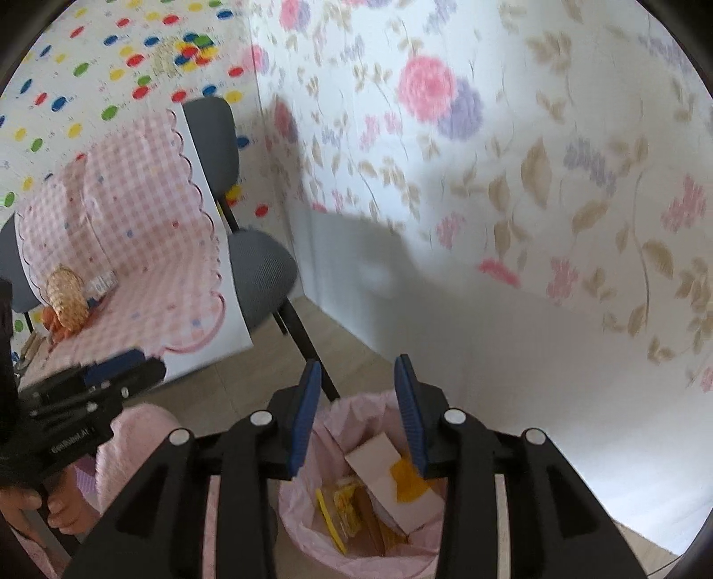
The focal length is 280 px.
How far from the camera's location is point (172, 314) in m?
0.299

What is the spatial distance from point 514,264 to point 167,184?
67.0 cm

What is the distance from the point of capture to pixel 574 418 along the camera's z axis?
32.5 cm

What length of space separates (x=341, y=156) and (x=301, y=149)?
17.6cm

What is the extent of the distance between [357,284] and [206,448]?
0.672 metres

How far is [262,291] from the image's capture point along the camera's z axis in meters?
0.313

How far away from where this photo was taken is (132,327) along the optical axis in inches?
11.39

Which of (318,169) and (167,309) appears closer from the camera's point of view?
(167,309)

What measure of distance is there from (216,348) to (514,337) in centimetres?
42.4

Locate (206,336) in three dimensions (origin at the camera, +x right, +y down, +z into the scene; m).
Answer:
(-0.163, 0.040, 0.268)

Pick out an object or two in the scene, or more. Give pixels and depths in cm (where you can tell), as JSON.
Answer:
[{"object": "woven basket", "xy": [67, 298]}, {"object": "pink bag", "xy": [338, 414], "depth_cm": 37.3}, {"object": "pink checked cloth", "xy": [147, 249], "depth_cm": 48.3}, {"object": "white card", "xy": [374, 454], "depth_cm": 40.7}, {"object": "grey chair", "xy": [263, 271], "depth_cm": 33.9}]

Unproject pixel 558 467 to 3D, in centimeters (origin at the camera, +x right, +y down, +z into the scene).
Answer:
(5.5, 4.5, 4.8)

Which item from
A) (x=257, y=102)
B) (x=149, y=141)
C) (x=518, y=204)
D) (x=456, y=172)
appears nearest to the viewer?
(x=518, y=204)

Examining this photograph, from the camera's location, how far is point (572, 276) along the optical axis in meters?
0.267

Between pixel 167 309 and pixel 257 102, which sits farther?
pixel 257 102

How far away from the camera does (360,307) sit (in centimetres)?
77.8

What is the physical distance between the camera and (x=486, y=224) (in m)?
0.345

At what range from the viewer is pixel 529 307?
343 mm
